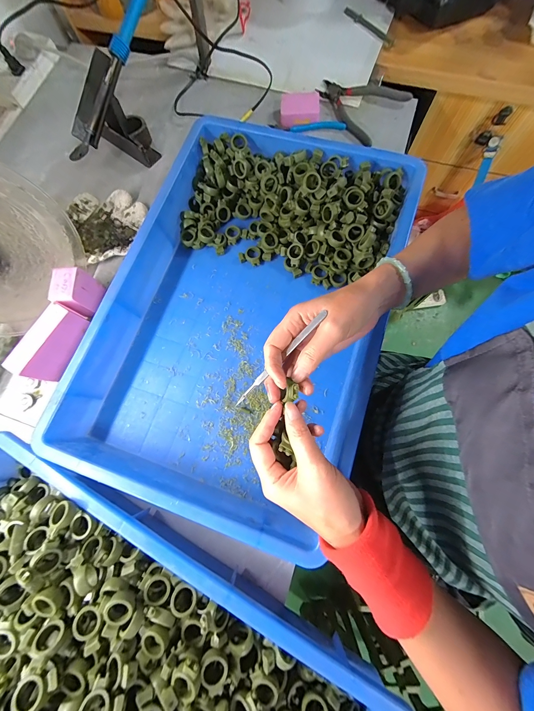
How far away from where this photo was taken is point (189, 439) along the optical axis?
388 mm

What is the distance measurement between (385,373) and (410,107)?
21.35 inches

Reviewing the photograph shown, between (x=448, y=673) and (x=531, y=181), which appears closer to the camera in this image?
(x=448, y=673)

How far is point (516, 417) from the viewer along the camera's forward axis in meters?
0.190

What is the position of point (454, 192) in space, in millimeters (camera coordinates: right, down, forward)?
(535, -467, 766)

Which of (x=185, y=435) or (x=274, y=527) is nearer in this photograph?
(x=274, y=527)

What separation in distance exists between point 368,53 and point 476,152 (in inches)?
13.57

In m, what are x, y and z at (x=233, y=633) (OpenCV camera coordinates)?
(-0.037, 0.307, 0.296)

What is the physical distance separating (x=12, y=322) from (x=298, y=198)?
47.2 centimetres

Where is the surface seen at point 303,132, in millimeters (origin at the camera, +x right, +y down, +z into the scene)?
(71, -439, 525)

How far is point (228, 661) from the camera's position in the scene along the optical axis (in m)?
0.267

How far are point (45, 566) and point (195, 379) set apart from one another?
25.9 cm

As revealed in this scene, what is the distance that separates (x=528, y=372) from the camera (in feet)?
0.614

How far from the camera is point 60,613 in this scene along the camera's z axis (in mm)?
275

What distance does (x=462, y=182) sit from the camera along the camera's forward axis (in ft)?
2.410

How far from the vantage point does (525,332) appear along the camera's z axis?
19.6cm

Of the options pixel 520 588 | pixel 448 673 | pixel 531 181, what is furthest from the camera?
pixel 531 181

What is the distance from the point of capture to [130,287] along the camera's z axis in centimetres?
39.6

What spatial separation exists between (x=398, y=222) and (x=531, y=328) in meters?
0.270

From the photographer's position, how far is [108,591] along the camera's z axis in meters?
0.275

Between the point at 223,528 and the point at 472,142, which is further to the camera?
the point at 472,142

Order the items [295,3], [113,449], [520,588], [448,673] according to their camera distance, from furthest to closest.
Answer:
1. [295,3]
2. [113,449]
3. [448,673]
4. [520,588]

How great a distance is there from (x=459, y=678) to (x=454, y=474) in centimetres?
15.1
